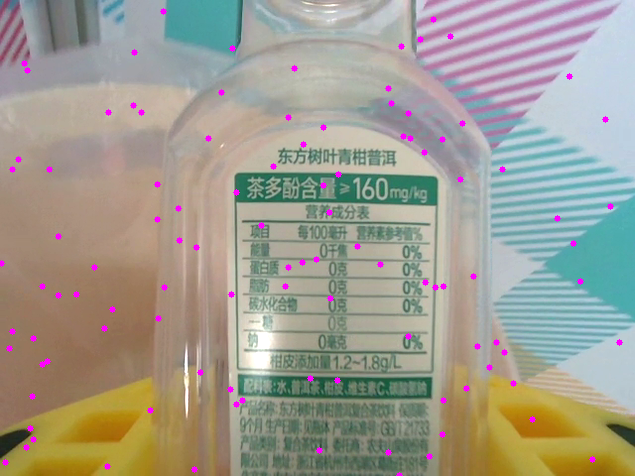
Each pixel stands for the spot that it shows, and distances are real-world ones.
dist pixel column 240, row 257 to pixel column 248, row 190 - 1.2 centimeters
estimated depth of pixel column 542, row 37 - 21.6 centimeters
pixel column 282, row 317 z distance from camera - 6.8 centimeters
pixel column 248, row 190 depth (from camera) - 6.9 centimeters
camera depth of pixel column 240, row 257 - 6.9 centimeters
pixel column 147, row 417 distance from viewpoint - 6.6 centimeters
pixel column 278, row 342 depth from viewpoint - 6.8 centimeters
